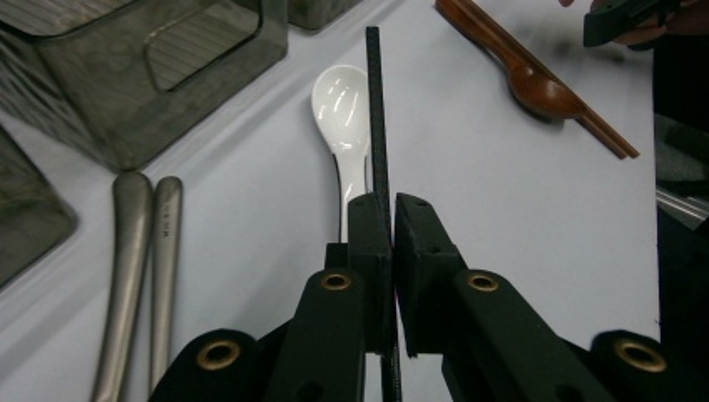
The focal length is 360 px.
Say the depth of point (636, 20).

about 224 mm

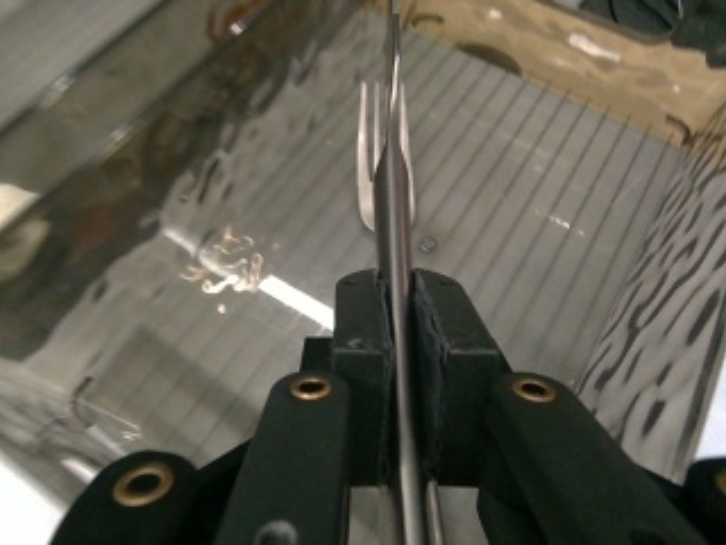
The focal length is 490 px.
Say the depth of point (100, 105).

about 149 mm

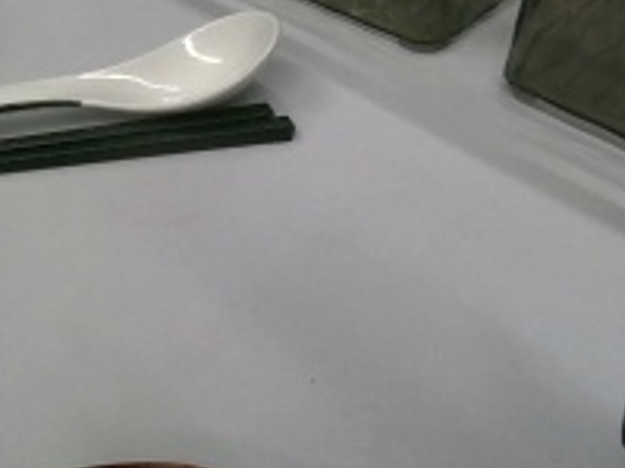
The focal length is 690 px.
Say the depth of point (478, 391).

about 158 mm

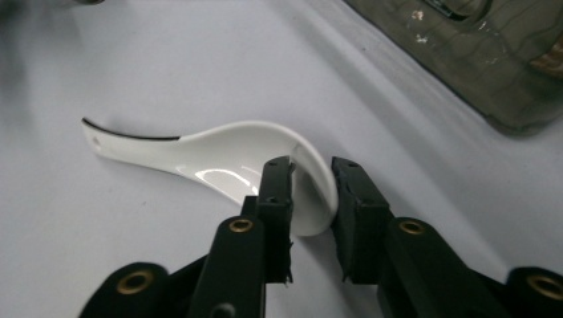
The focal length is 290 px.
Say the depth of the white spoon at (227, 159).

about 111 mm

